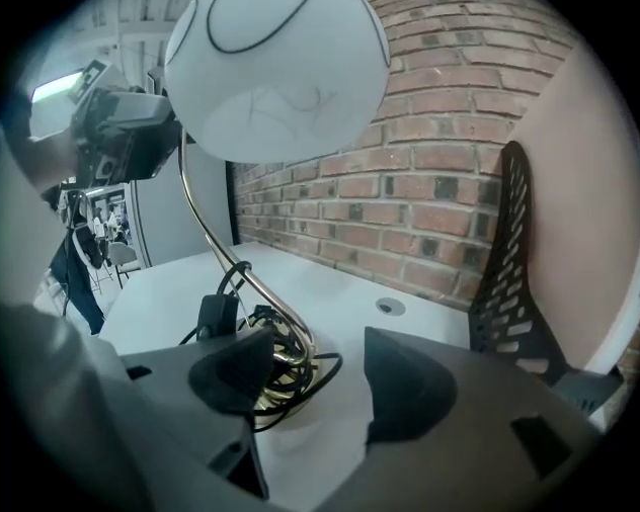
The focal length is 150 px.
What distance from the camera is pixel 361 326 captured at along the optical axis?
23.6cm

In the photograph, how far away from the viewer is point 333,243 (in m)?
0.434

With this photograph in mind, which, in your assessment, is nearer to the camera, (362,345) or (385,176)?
(362,345)

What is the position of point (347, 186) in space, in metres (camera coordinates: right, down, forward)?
(0.069, -0.172, 0.356)

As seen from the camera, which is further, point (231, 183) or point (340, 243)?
point (231, 183)

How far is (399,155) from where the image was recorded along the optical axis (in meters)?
0.255

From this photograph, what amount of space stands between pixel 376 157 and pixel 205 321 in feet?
1.254

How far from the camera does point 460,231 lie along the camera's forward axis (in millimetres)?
220

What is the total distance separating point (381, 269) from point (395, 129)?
31.4 cm

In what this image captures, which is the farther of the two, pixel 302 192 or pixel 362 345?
pixel 302 192

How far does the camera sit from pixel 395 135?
245 millimetres

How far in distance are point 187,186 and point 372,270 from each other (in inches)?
15.04

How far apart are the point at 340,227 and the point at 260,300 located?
0.878 ft

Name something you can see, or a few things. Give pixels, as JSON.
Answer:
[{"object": "black cord", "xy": [289, 377]}]

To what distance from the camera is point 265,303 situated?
296mm

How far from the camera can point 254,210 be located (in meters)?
0.719

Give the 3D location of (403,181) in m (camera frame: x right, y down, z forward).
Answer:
(0.168, -0.149, 0.267)

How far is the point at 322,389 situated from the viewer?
0.141 metres
